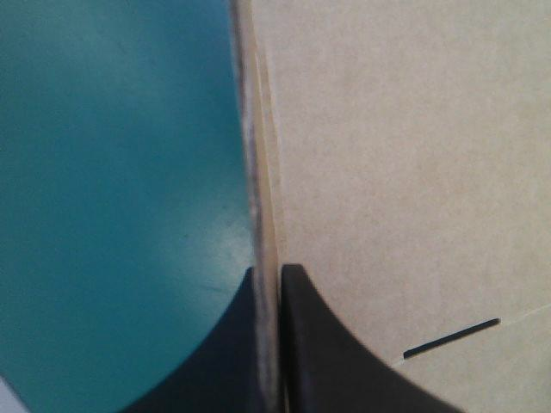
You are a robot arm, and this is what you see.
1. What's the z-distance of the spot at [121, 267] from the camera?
The camera is 0.305 m from the spot at [121, 267].
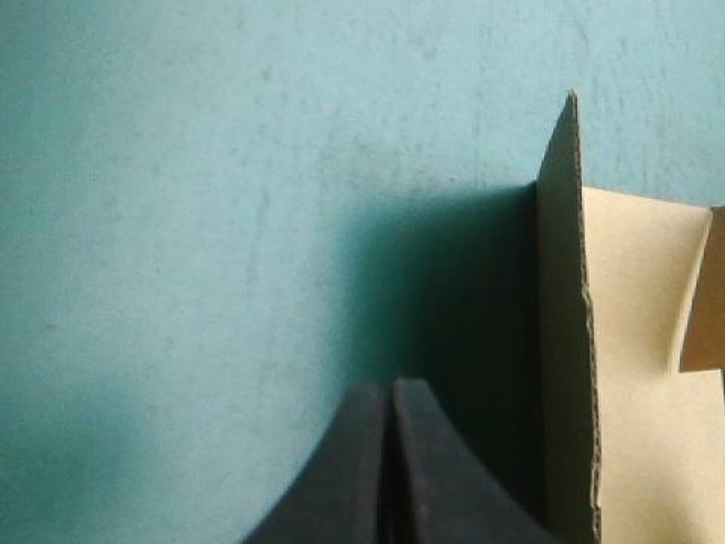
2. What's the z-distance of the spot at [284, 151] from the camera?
The camera is 0.275 m from the spot at [284, 151].
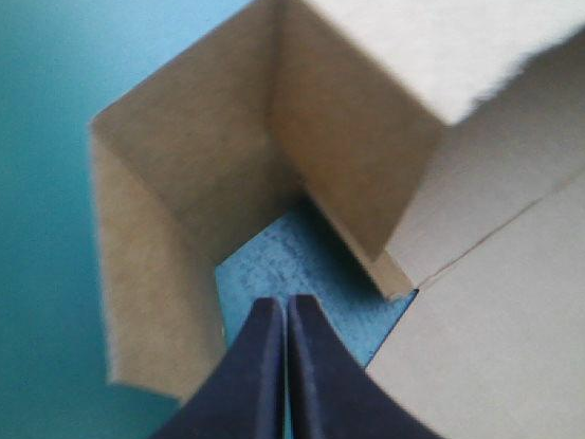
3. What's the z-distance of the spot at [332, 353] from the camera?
The camera is 0.091 m from the spot at [332, 353].
